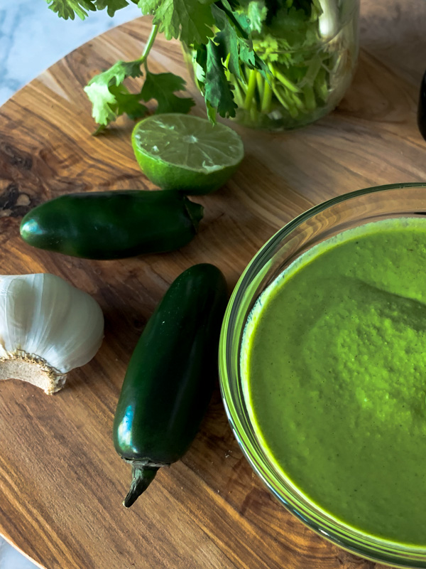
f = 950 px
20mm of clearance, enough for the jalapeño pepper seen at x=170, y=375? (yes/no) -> No.
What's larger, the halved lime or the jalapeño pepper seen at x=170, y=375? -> The jalapeño pepper.
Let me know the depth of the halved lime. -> ~434mm.
